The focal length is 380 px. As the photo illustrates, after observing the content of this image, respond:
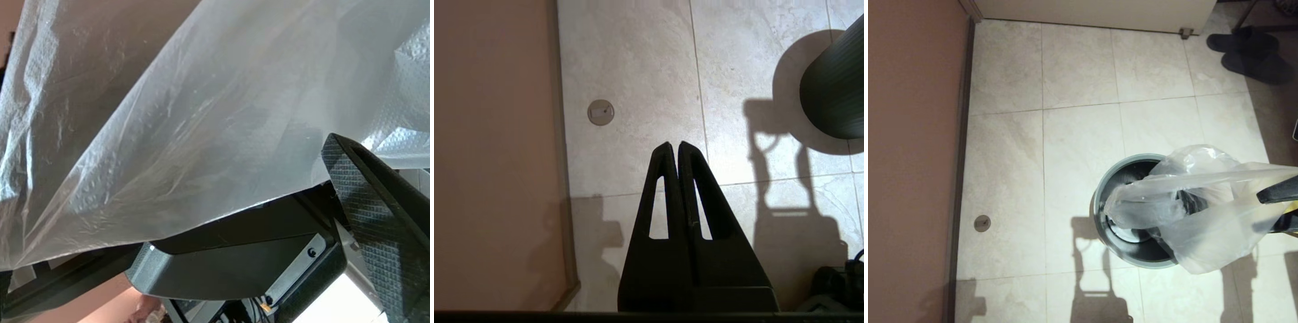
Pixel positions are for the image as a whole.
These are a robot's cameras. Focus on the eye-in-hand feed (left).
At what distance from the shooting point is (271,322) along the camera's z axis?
504 millimetres

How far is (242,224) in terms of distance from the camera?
400mm

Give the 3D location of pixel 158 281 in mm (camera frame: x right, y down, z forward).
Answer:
(-50, 106, 327)

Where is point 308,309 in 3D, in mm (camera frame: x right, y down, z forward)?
(107, 174, 464)

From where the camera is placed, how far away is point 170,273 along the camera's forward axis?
0.330 m

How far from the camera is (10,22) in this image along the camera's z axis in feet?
2.218

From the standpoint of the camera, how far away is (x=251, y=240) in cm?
38.6

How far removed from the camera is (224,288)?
42.2 centimetres

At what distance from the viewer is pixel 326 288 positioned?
45.0 cm

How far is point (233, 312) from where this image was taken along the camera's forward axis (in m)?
0.548

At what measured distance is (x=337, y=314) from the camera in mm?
438
